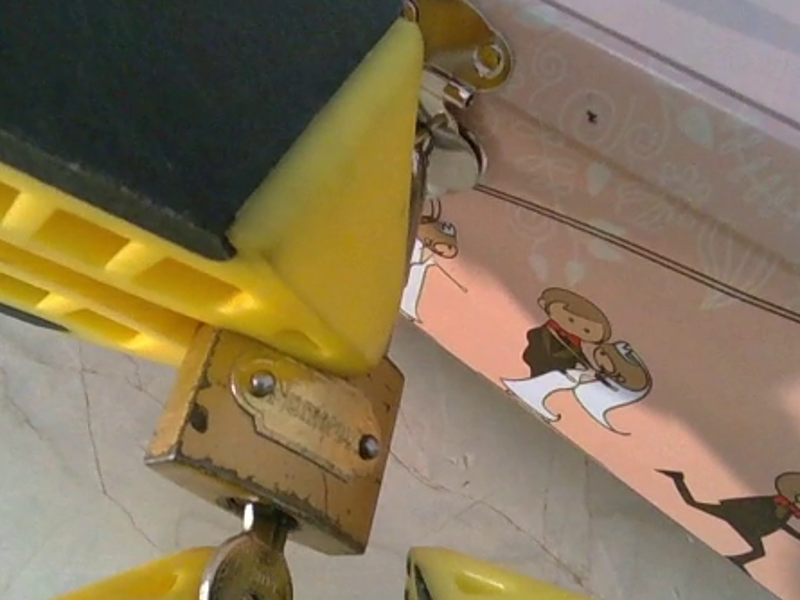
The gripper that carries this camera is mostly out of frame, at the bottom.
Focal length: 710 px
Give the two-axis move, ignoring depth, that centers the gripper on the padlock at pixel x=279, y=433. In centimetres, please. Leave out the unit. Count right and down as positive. -0.5, -2.4
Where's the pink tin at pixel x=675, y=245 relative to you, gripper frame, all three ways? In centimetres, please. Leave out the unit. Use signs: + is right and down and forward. 5.5, -3.5, 3.4
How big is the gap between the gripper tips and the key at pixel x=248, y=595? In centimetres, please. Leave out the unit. 1.5
